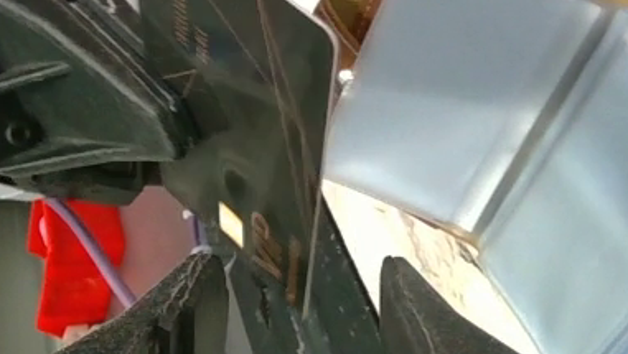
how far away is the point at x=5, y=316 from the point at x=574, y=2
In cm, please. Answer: 226.9 cm
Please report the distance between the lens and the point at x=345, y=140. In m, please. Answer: 0.229 m
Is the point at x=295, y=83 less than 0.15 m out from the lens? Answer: yes
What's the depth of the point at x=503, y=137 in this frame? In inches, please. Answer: 9.0 in
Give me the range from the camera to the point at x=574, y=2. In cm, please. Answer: 20.1 cm
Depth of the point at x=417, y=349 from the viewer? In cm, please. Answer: 9.1 cm
